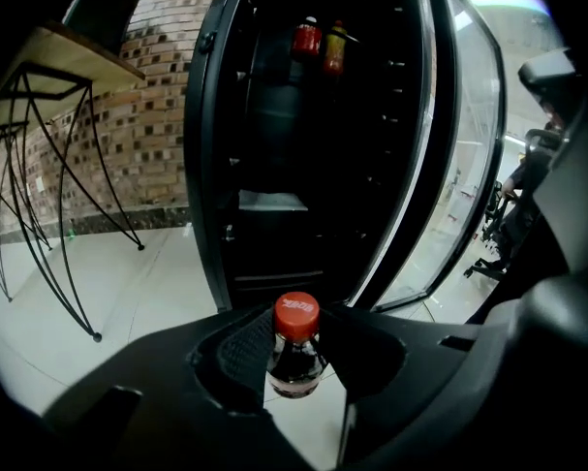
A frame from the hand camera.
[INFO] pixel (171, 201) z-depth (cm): 62.1
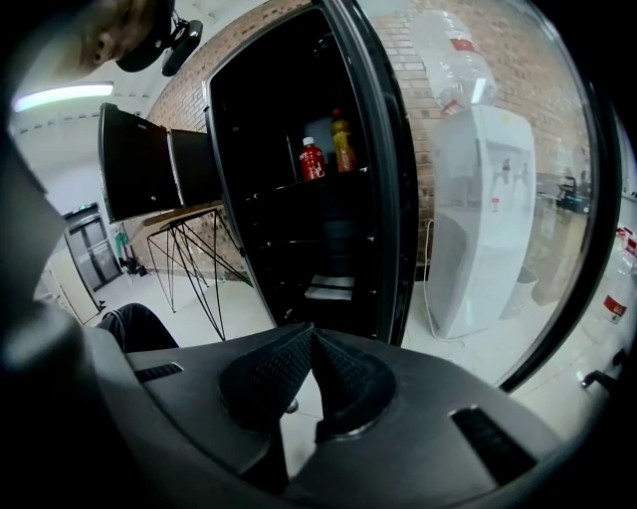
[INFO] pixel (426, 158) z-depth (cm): 62.8
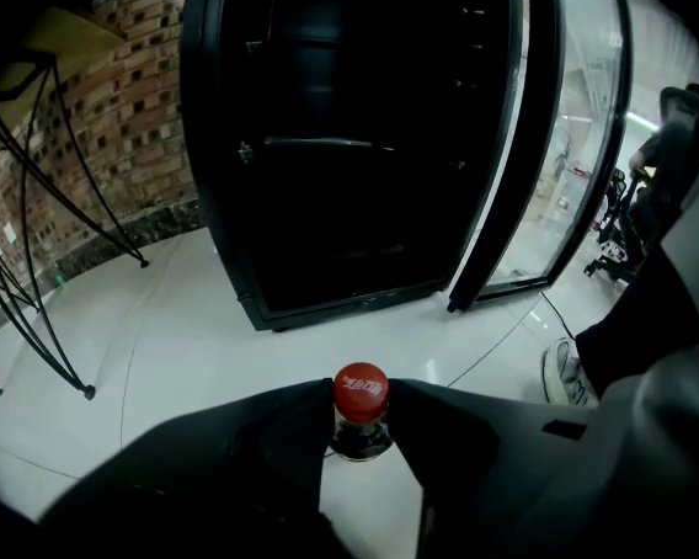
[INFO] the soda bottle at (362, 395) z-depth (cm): 8.5
